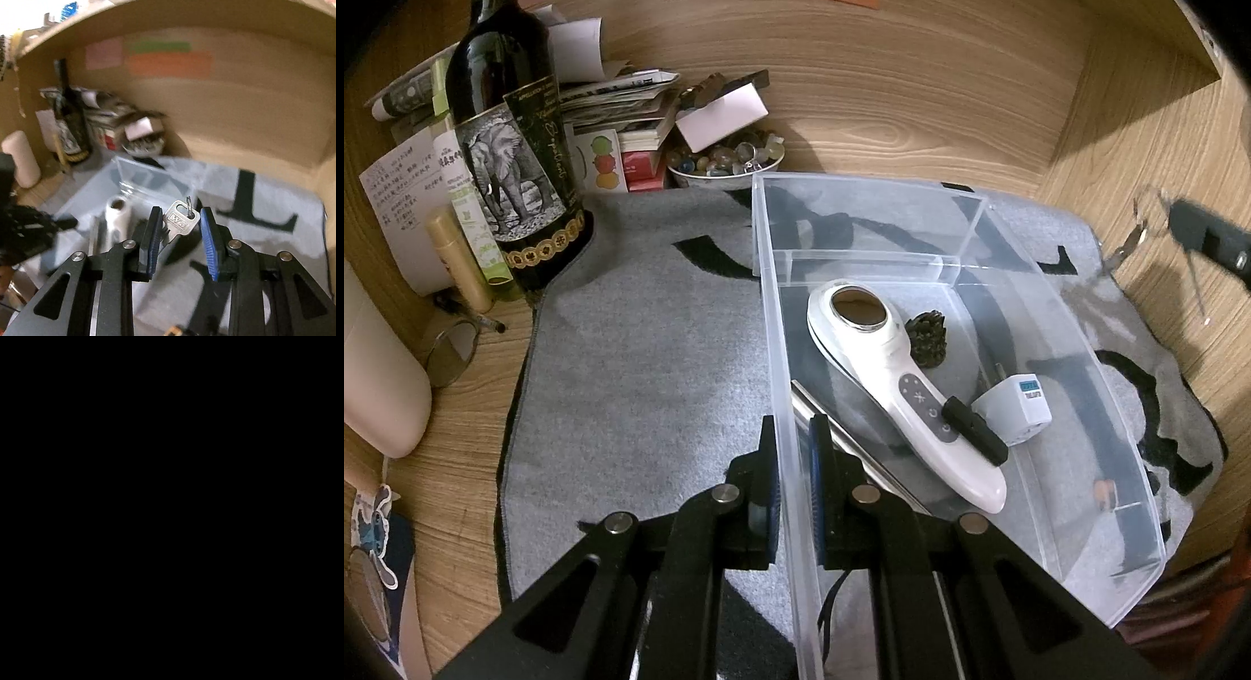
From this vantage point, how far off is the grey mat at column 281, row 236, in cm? 23.6 cm
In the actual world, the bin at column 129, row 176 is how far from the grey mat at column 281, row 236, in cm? 30.7 cm
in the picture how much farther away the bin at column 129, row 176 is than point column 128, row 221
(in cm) 6.1 cm
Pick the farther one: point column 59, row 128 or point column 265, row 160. point column 265, row 160
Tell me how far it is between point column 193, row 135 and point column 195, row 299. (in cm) 36.5 cm
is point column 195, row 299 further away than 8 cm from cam yes
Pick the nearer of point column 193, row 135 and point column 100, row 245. point column 100, row 245
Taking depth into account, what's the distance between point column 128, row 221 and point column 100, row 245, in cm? 6.7 cm
